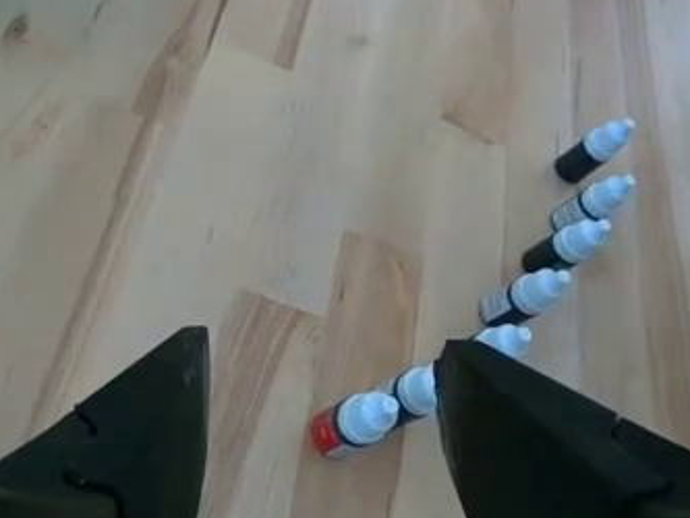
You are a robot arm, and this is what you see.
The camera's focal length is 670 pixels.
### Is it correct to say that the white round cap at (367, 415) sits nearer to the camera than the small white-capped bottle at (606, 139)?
Yes

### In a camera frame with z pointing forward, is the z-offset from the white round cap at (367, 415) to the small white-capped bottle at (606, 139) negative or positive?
Positive

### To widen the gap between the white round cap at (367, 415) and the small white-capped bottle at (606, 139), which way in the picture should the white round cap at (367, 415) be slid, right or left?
Left

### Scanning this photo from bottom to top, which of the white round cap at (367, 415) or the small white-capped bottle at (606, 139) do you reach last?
The small white-capped bottle

